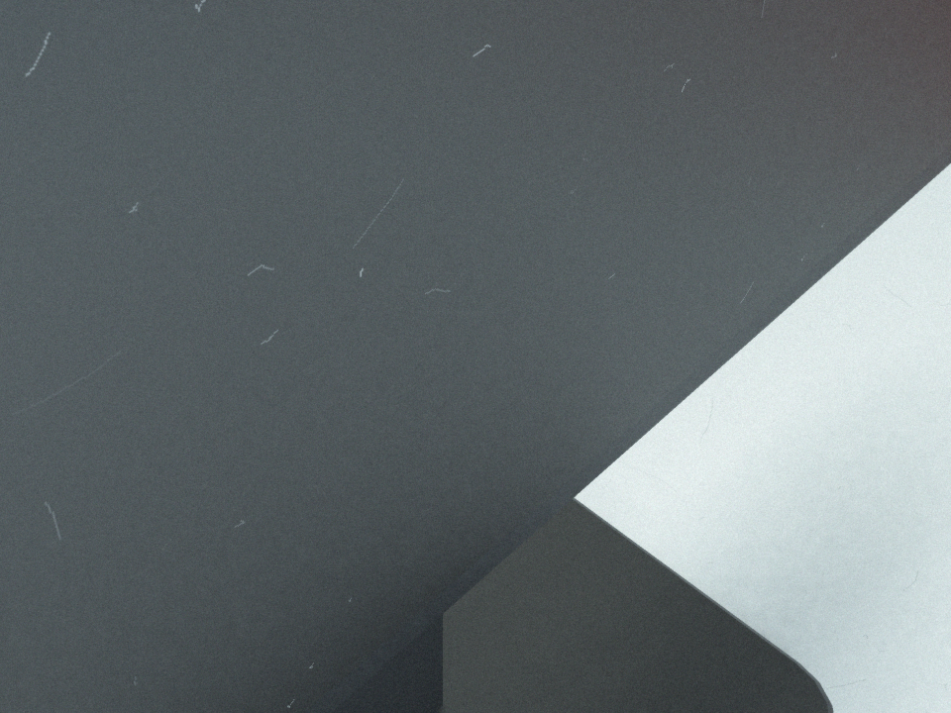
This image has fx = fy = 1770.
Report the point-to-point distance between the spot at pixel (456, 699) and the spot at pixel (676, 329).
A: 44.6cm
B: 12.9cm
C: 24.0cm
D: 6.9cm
B
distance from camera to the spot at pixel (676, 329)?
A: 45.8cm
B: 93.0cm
A
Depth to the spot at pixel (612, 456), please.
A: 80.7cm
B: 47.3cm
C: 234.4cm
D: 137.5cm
B
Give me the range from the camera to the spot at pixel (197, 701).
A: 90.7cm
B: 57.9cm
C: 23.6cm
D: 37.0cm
D
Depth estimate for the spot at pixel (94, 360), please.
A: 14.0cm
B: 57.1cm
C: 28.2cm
C
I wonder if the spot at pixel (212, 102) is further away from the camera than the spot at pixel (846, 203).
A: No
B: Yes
A
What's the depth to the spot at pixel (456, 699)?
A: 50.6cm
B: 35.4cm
A
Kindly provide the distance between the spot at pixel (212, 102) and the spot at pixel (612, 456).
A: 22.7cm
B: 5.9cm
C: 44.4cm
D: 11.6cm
A
